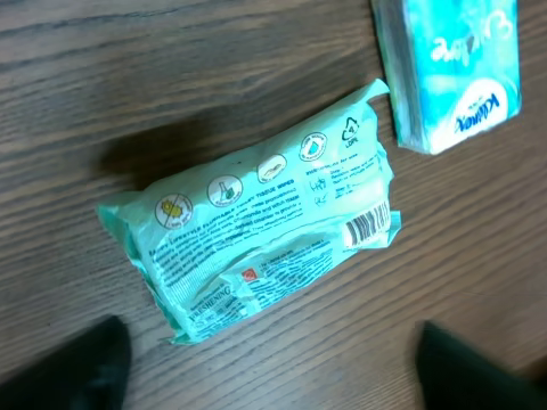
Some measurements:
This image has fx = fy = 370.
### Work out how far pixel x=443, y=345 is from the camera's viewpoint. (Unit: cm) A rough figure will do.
8

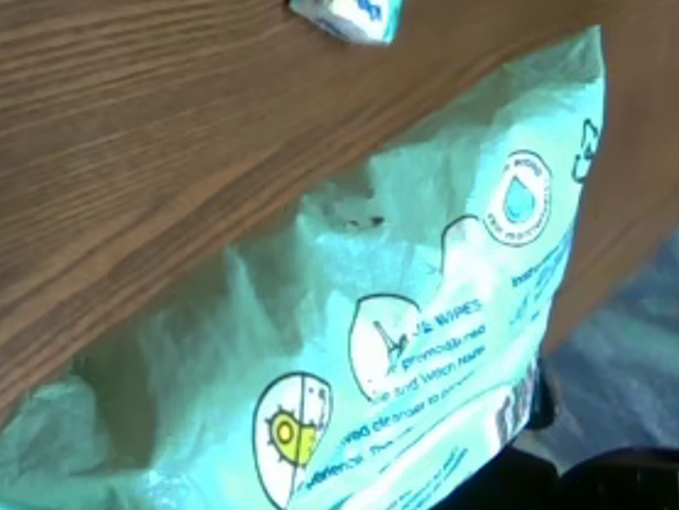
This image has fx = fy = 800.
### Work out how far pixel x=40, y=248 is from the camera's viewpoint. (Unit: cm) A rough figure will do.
27

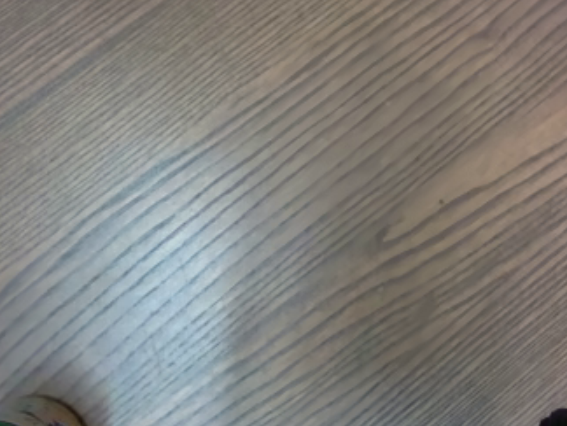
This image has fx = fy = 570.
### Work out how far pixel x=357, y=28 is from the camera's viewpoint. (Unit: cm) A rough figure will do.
37

